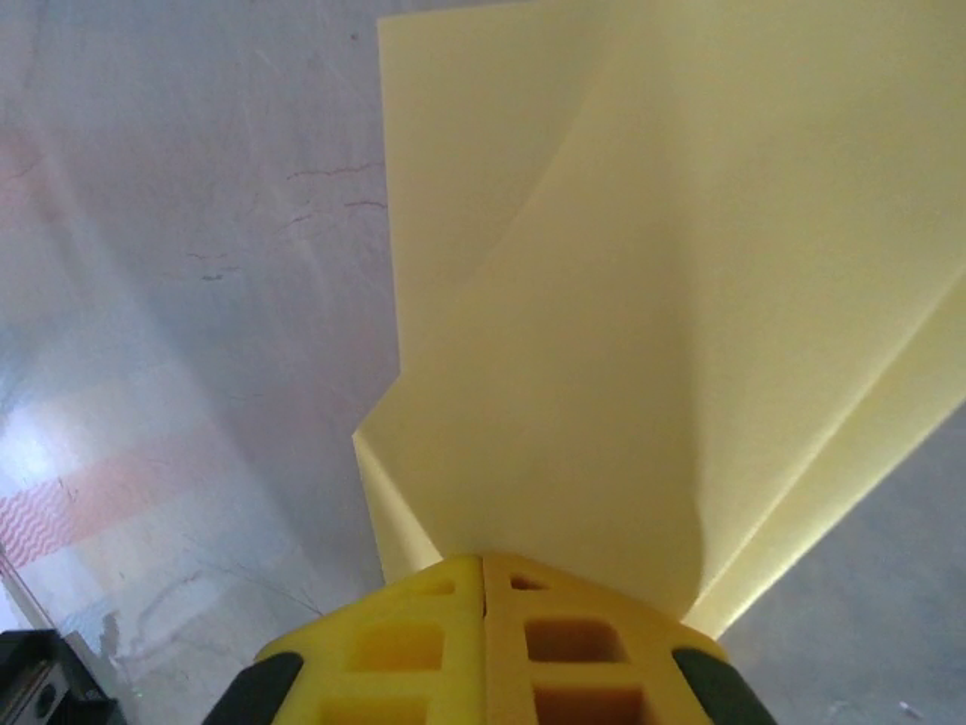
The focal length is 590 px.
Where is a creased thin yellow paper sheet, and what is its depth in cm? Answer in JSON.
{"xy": [735, 237], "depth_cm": 5.5}
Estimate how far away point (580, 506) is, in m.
0.076
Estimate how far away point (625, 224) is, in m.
0.061
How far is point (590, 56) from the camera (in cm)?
5.8
